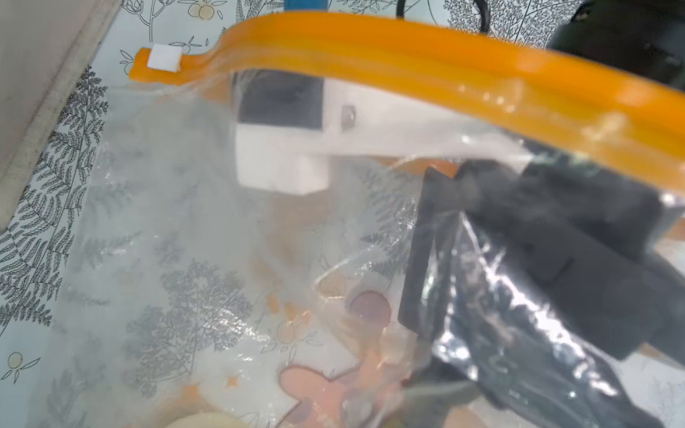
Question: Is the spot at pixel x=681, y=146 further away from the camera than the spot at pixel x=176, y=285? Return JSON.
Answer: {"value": false}

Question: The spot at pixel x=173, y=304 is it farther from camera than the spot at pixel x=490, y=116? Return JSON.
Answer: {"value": true}

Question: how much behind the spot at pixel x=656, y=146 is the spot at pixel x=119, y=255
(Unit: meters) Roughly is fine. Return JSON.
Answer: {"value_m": 0.17}

